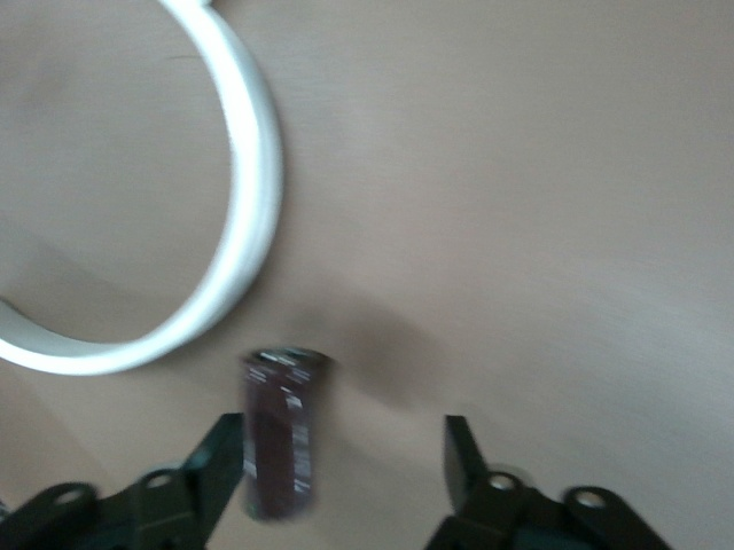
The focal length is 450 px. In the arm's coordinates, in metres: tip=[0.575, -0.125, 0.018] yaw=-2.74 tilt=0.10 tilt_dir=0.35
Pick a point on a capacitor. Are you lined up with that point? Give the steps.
Capacitor: pixel (279, 441)
Where the gripper would land: (351, 423)
Offset right in the picture ≈ -0.024 m
Offset up in the picture ≈ 0.002 m
Picture right, in the arm's axes = (cos(yaw), sin(yaw)) = (cos(-2.74), sin(-2.74)) = (-0.920, -0.391)
Picture up, in the arm's axes = (-sin(yaw), cos(yaw)) = (0.391, -0.920)
Move = offset right * picture right + offset up * picture up = -0.024 * (-0.920, -0.391) + 0.002 * (0.391, -0.920) = (0.023, 0.008) m
Target = tip + move = (0.575, -0.125) + (0.023, 0.008) = (0.598, -0.117) m
Distance to move = sqrt(0.023^2 + 0.008^2) = 0.024 m
Lined up (within 0.02 m)? 0.024 >= 0.02, so no
